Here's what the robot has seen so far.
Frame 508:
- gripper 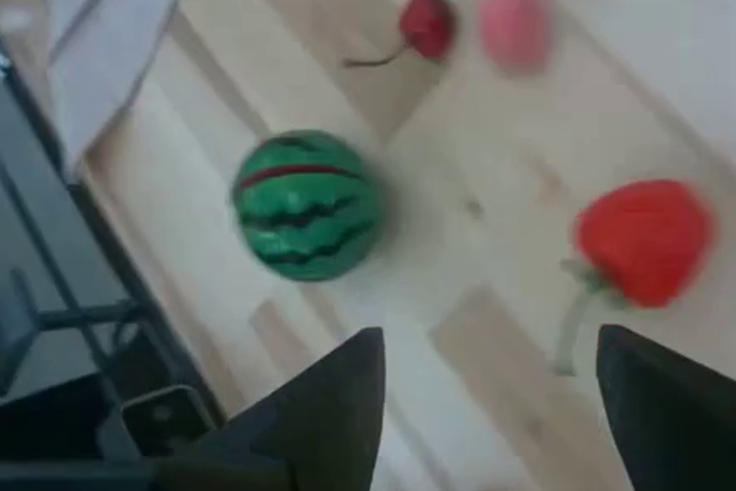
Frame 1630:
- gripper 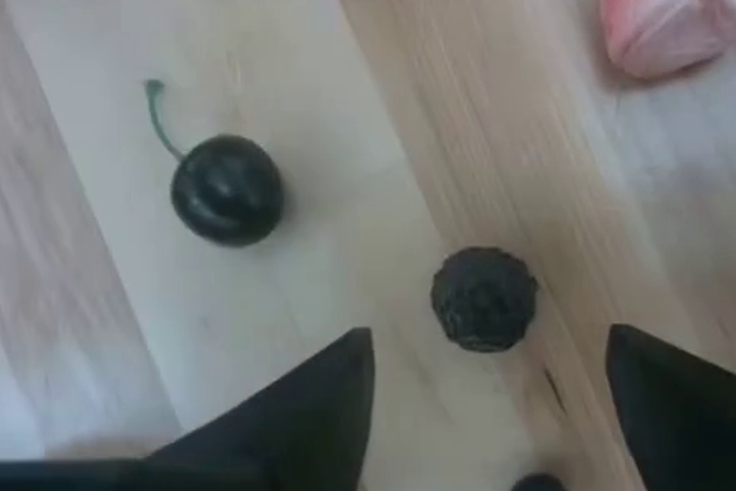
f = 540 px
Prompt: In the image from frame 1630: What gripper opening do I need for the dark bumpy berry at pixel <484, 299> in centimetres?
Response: 2.3 centimetres

